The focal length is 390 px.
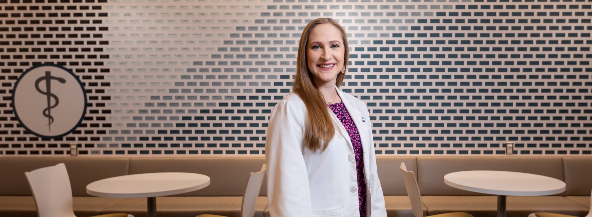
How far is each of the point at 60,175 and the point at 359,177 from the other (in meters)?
2.69

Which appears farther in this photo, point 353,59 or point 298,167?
point 353,59

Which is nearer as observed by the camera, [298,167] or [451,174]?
[298,167]

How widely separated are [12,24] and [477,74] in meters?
4.81

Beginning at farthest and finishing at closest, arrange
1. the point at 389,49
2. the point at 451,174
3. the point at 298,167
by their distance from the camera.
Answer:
the point at 389,49 → the point at 451,174 → the point at 298,167

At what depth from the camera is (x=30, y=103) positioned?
4066 mm

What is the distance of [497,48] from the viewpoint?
155 inches

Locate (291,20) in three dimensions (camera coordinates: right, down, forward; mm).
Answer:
(-45, -889, 3936)

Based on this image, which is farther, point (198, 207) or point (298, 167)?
point (198, 207)

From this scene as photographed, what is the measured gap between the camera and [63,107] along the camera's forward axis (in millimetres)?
4070

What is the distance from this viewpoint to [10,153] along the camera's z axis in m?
4.17

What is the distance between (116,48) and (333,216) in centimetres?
352

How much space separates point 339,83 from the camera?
155cm

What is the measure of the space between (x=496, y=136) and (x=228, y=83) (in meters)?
2.81

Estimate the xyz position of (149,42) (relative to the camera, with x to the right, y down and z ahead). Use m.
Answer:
(-1.51, -0.68, 4.01)

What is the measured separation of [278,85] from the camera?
4004mm

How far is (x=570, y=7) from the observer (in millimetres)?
3879

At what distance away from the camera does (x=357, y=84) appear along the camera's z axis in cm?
396

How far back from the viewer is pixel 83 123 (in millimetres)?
4094

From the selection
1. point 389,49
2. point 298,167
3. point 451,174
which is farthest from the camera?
point 389,49

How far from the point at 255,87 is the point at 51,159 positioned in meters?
2.22

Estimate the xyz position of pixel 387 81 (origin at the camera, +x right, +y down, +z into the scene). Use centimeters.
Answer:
(93, -27, 396)

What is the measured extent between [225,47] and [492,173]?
273 centimetres
